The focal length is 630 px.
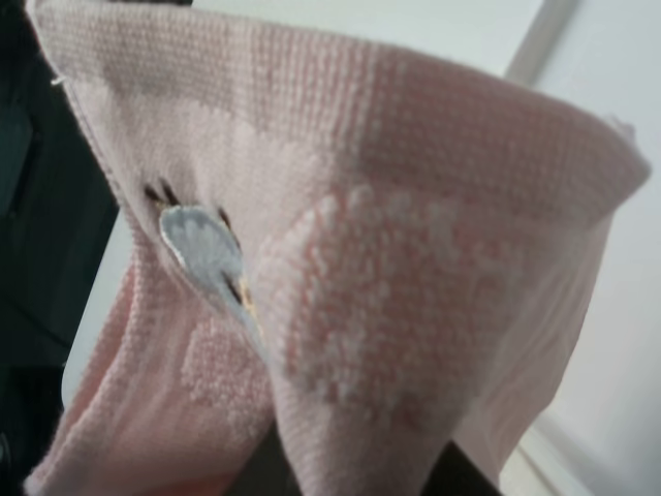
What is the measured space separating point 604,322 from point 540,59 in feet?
0.405

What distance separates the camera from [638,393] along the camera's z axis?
0.247 metres

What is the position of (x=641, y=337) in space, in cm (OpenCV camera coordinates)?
(12.1, 3.4, 24.9)

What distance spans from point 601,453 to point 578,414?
17 mm

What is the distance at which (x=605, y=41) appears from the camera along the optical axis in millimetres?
272

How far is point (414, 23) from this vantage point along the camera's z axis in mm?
349

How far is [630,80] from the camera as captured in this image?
0.263 m

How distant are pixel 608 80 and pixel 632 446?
0.493 ft

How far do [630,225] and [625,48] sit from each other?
7.5 cm

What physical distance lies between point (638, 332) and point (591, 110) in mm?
96

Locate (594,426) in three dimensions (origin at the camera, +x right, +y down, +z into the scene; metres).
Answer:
(0.106, 0.071, 0.258)

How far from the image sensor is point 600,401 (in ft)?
0.845

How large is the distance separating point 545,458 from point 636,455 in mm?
37

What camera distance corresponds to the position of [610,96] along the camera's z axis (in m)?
0.269

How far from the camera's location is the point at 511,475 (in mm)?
280

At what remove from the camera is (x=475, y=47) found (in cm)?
31.9

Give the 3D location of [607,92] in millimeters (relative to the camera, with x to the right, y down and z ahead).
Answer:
(116, -67, 270)

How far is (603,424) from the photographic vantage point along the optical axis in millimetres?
256
